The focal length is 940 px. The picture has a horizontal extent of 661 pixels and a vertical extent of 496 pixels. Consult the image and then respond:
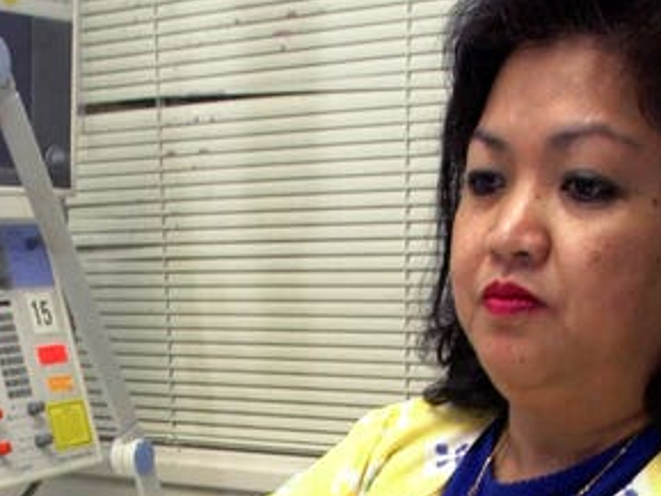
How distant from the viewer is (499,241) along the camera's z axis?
101cm

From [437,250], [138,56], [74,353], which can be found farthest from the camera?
[138,56]

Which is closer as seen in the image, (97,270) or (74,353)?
(74,353)

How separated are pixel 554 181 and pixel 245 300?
55.1 inches

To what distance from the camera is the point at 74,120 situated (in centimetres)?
211

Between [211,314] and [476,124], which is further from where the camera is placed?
[211,314]

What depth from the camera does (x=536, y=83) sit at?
1.03 m

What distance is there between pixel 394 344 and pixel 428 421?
0.88 meters

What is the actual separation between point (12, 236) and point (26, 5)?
0.51m

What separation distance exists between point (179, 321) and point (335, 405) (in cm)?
46

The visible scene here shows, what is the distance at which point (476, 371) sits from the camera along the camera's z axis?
51.0 inches

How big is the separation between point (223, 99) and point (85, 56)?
452 millimetres

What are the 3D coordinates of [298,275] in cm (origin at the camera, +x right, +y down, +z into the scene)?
(-8, 7, 225)

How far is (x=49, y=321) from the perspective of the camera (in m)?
2.01

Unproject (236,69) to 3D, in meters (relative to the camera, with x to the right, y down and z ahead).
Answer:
(-0.23, -0.44, 2.28)

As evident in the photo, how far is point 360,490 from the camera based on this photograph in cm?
127

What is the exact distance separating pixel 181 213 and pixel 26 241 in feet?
1.50

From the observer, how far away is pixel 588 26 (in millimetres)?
1034

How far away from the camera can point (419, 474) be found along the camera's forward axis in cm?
123

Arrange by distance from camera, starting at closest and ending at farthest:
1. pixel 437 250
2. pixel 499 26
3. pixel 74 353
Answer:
pixel 499 26 < pixel 437 250 < pixel 74 353

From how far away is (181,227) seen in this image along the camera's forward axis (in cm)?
236

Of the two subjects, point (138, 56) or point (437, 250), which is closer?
point (437, 250)

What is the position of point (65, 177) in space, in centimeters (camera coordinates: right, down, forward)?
(-61, -16, 211)
